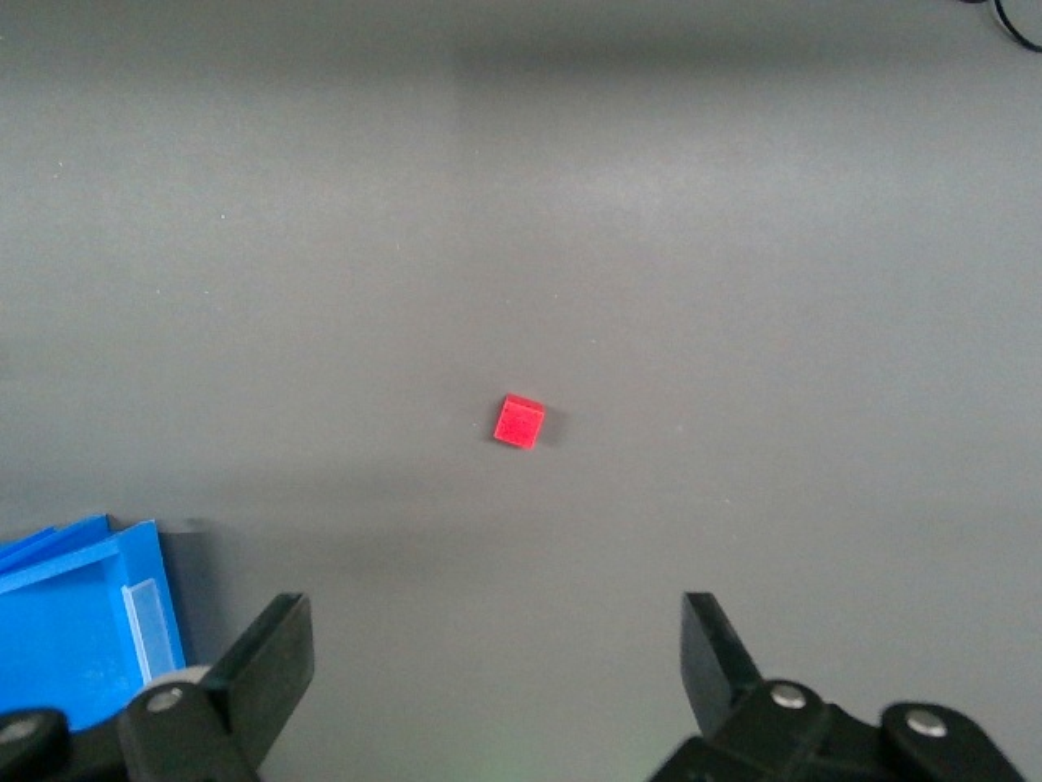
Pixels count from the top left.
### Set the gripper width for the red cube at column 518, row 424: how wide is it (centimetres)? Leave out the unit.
3.8

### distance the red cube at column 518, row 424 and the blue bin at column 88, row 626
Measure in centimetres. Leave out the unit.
46.5

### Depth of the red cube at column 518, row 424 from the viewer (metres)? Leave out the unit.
0.574

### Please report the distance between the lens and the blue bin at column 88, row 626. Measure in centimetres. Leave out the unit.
60.8

